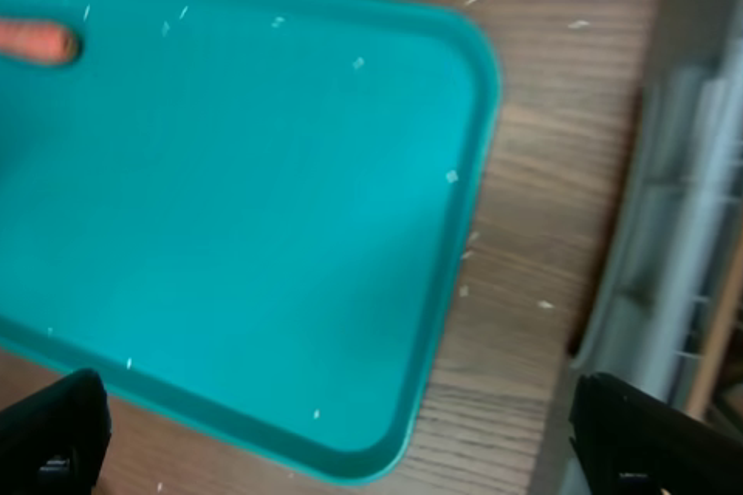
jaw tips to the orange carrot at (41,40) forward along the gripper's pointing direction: 11.5in.
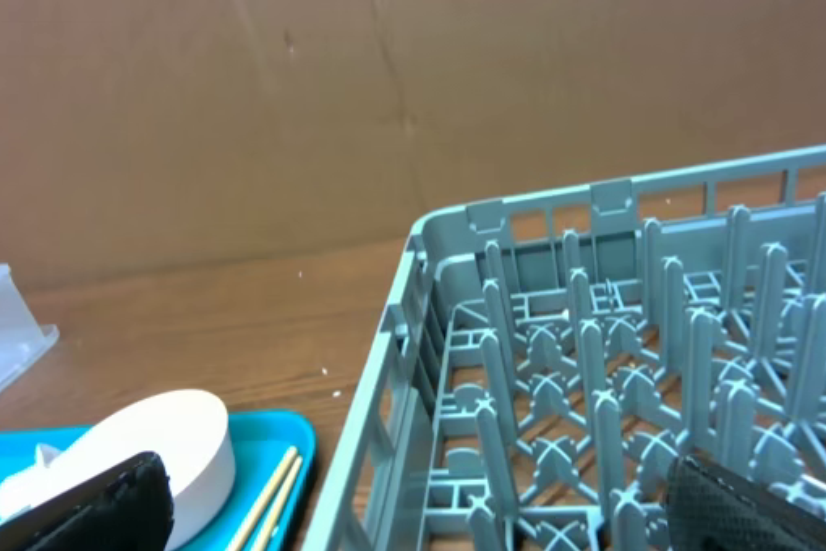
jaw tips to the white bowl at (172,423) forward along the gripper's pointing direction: 9.0in.
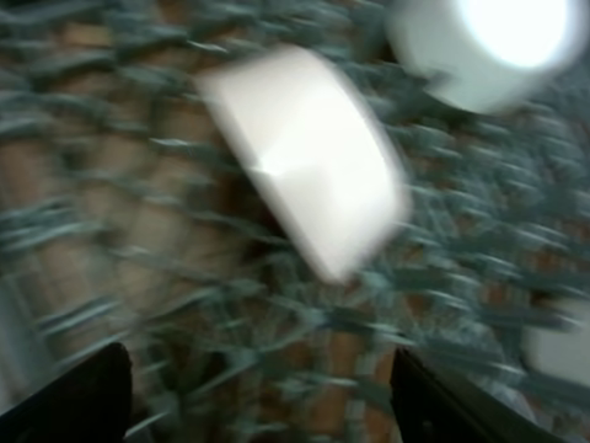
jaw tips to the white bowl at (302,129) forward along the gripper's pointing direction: 4.3in.
